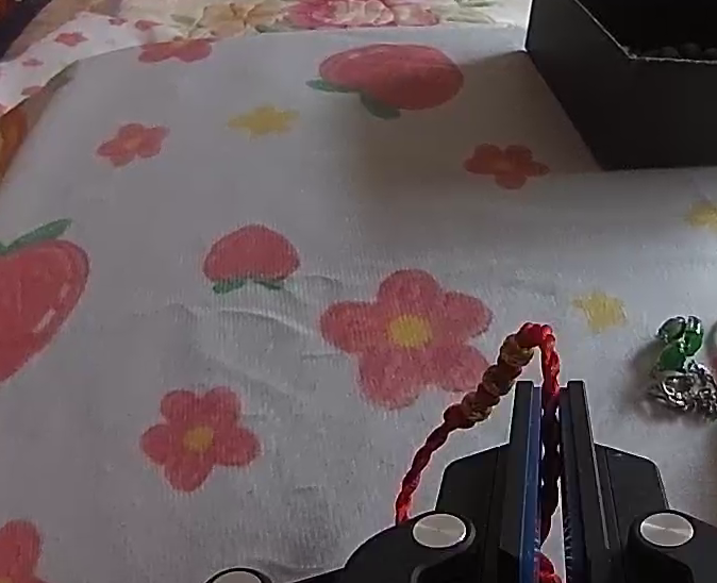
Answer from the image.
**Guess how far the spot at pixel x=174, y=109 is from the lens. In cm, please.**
31.8 centimetres

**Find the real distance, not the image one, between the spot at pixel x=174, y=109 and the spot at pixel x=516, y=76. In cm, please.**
18.4 centimetres

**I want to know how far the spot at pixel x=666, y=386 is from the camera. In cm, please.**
18.8 centimetres

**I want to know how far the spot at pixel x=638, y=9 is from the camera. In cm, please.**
33.3 centimetres

